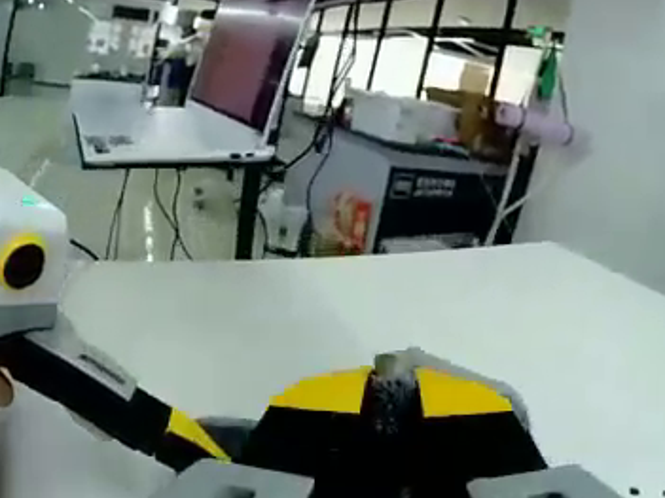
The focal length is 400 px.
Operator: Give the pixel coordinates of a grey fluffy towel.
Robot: Grey fluffy towel not visible
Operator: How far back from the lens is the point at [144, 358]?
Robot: 311 mm
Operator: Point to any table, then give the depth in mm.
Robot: [605, 339], 458 mm
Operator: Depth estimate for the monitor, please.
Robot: 570 mm
